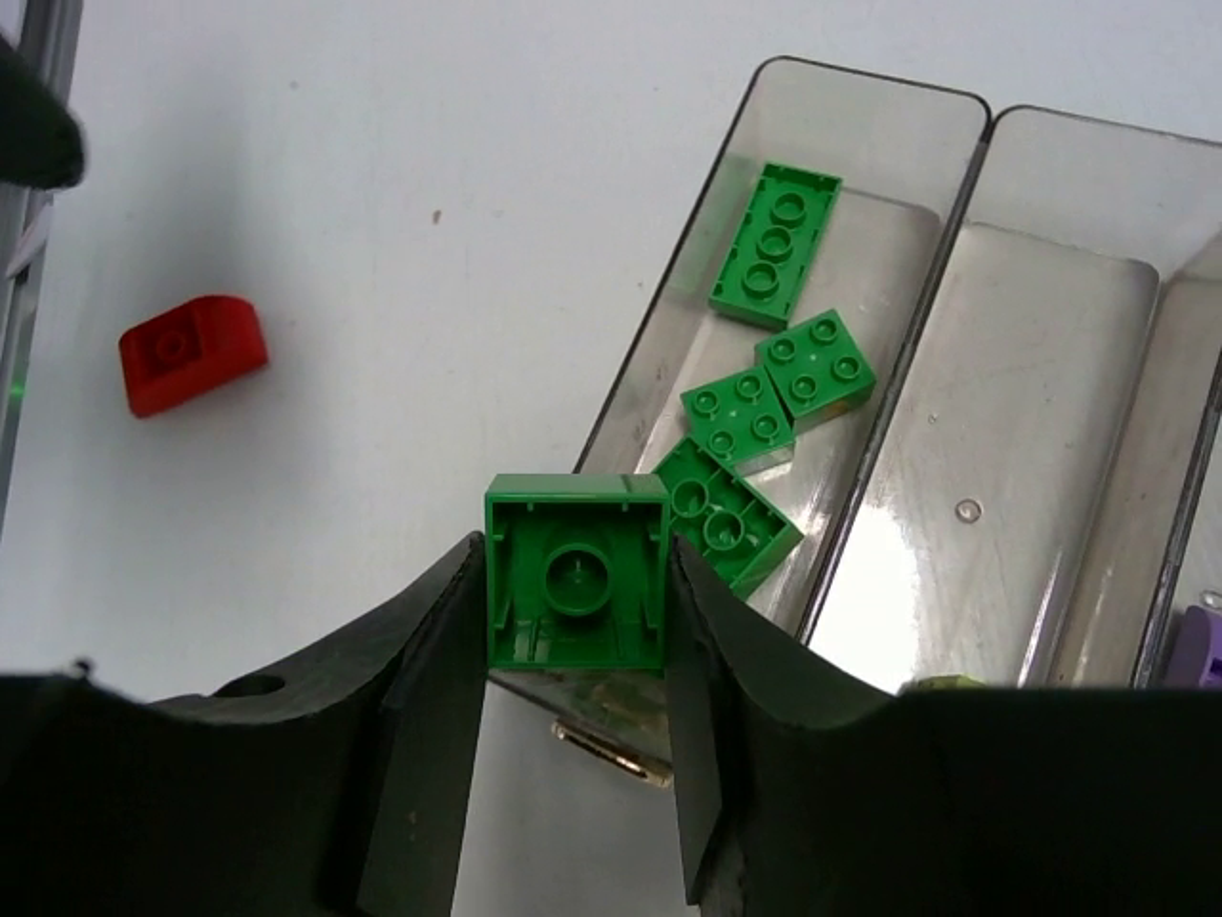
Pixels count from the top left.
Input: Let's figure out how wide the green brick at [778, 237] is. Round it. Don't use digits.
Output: Three centimetres
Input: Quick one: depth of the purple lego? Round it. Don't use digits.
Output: Twenty-two centimetres
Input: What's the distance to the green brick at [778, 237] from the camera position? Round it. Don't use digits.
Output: Twenty-nine centimetres
